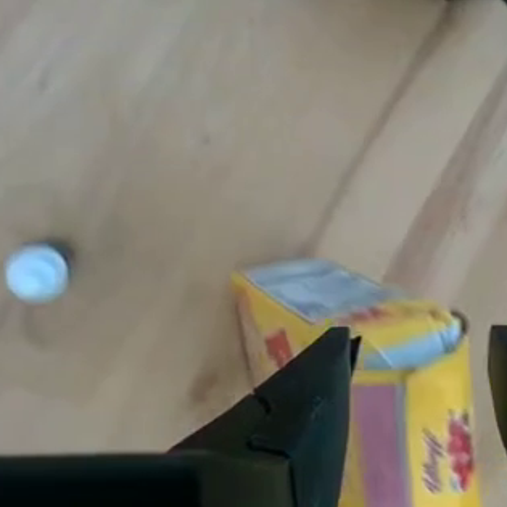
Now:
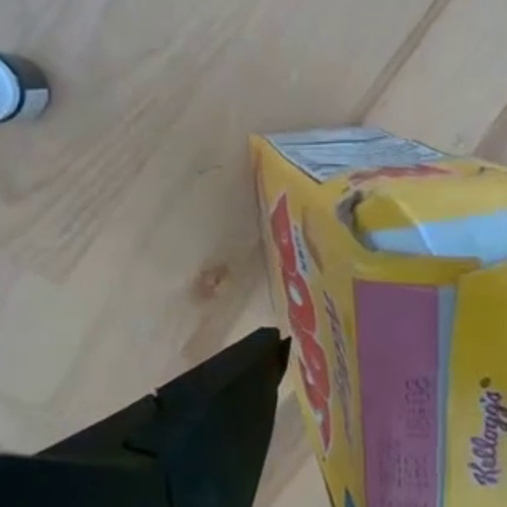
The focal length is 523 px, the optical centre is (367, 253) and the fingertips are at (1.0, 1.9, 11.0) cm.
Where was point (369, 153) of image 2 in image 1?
[330, 289]
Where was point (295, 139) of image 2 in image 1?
[270, 275]
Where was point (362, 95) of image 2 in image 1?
[310, 233]
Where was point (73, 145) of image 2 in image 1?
[94, 298]
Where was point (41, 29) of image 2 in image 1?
[69, 214]
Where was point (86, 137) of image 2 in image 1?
[103, 290]
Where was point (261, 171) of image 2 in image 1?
[247, 302]
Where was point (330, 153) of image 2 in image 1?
[304, 291]
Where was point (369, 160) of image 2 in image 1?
[333, 297]
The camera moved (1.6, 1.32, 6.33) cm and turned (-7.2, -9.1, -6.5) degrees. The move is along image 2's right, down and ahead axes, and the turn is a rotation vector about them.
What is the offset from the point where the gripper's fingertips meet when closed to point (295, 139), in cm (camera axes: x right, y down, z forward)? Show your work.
Same point in image 1: (270, 275)
Lens distortion: small
Without the rotation = (270, 275) rotated by (7.2, 9.1, 6.5) degrees = (356, 203)
Parallax in y = 203 - 139 = 64 px
Pixels from centre = 203 - 253 = -50 px
Depth = (focal length × move down - pixels from centre × move ahead) / parallax = (523 × 1.32 - (-50) × 6.33) / 64 = (690.36 - (-316.5)) / 64 = 1006.86 / 64 = 15.7 cm
Right of the camera = (x - centre x) × depth / focal length = (295 - 367) × 15.7 / 523 = -2.2 cm
Down from the camera = (y - centre y) × depth / focal length = (139 - 253) × 15.7 / 523 = -3.4 cm
Offset = (right, down, depth) - fingertips = (-2.2, -3.4, 15.7) - (1.0, 1.9, 11.0) = (-3.2, -5.3, 4.7) cm
If I closed now, would that point be between the fingertips? no
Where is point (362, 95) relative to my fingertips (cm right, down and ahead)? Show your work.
Same point in image 1: (310, 233)
Lens distortion: small
Without the rotation = (310, 233) rotated by (7.2, 9.1, 6.5) degrees = (399, 165)
Parallax in y = 165 - 95 = 70 px
Pixels from centre = 165 - 253 = -88 px
Depth = (focal length × move down - pixels from centre × move ahead) / parallax = (523 × 1.32 - (-88) × 6.33) / 70 = (690.36 - (-557.04)) / 70 = 1247.4 / 70 = 17.8 cm
Right of the camera = (x - centre x) × depth / focal length = (362 - 367) × 17.8 / 523 = -0.2 cm
Down from the camera = (y - centre y) × depth / focal length = (95 - 253) × 17.8 / 523 = -5.4 cm
Offset = (right, down, depth) - fingertips = (-0.2, -5.4, 17.8) - (1.0, 1.9, 11.0) = (-1.2, -7.3, 6.8) cm
If I closed now, would that point be between the fingertips? no
